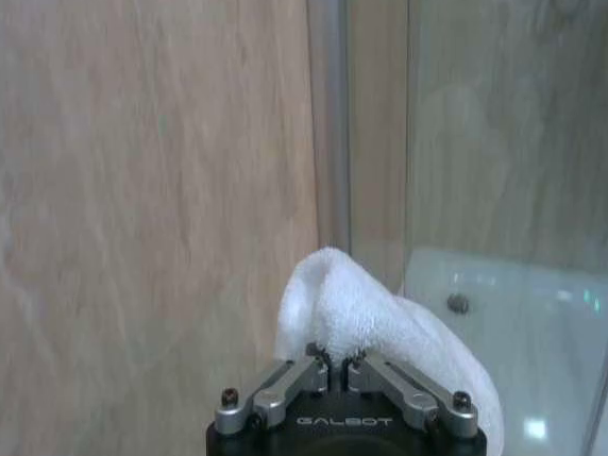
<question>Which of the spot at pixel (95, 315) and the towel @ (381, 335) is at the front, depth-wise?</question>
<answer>The towel @ (381, 335)</answer>
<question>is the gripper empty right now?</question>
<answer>no, it's holding something</answer>
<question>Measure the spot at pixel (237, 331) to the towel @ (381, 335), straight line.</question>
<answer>~20.9 centimeters</answer>
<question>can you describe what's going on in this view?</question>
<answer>a black and silver gripper is holding a bunched-up white towel in what looks like a bathroom. there's a beige streaky wall on the left, and on the right a glass panel with a glossy white basin-like surface and a round drain behind it.</answer>
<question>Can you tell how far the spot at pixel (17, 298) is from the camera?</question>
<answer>~18.5 centimeters</answer>
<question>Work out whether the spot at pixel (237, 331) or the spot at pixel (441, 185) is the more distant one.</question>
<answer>The spot at pixel (441, 185)</answer>
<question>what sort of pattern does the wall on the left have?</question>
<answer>faint wood- or stone-like streaks</answer>
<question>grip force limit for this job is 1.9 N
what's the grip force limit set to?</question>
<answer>the grip force limit is 1.9 N.</answer>
